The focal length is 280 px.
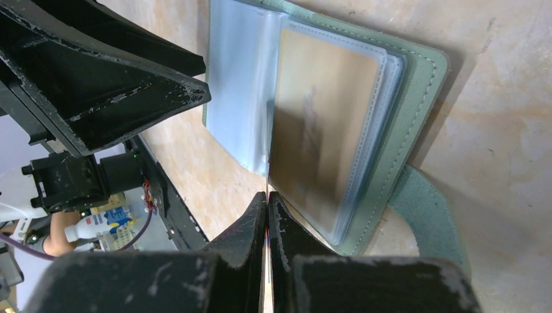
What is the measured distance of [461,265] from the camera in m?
0.10

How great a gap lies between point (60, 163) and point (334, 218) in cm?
42.0

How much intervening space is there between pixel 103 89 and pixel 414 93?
0.16 meters

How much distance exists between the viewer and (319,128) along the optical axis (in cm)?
12.3

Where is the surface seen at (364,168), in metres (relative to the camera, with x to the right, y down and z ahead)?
(0.035, 0.004, 0.111)

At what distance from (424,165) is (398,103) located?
2.7cm

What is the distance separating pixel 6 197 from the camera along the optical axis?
351 millimetres

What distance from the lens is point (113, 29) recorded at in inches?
7.14

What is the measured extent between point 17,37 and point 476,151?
0.20m

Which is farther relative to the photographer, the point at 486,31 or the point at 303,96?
the point at 303,96

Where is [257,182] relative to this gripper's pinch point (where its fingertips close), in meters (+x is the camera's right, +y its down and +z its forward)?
(-0.010, -0.003, 0.055)

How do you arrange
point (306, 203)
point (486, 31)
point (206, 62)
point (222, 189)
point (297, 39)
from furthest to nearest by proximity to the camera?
1. point (222, 189)
2. point (206, 62)
3. point (306, 203)
4. point (297, 39)
5. point (486, 31)

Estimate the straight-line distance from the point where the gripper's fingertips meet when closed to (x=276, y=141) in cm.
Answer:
3.0

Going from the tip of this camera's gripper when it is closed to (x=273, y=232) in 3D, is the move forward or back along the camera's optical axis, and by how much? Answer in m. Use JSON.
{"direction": "back", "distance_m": 0.055}

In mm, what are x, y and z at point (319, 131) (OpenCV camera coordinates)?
(19, -12, 124)

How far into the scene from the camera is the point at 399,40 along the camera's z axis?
0.298ft

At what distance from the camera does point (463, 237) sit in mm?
98

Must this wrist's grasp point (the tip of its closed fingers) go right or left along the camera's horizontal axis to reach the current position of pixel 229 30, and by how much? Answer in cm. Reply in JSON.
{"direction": "left", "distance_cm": 2.3}

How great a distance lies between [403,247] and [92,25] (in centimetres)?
21.8

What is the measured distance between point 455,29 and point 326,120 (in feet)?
0.17

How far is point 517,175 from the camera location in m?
0.08

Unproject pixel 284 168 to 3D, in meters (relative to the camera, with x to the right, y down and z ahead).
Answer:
(0.004, 0.005, 0.152)

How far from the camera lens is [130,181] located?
17.94 inches

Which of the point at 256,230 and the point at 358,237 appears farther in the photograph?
the point at 358,237

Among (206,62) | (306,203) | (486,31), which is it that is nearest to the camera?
(486,31)

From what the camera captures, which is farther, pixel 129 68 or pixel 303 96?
pixel 129 68

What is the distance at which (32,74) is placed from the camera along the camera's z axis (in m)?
0.14
